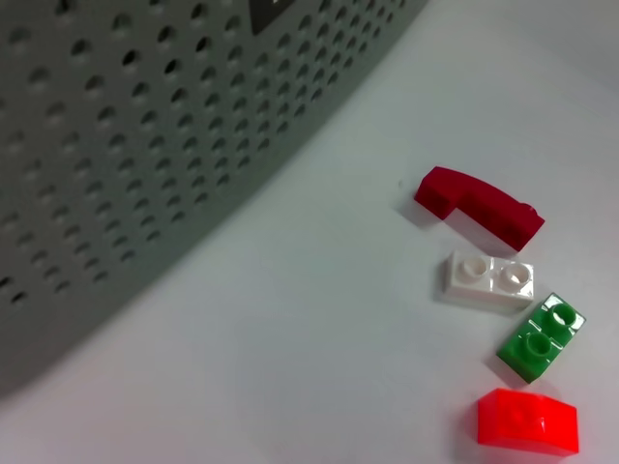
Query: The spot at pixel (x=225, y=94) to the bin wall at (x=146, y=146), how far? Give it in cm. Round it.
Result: 3 centimetres
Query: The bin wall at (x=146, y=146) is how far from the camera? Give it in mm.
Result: 156 millimetres
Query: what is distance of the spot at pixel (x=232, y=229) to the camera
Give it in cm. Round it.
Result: 24 centimetres
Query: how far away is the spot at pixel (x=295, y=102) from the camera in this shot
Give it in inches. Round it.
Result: 8 inches
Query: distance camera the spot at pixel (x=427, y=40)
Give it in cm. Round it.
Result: 29 centimetres
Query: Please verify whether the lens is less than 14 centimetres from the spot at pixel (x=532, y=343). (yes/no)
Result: no
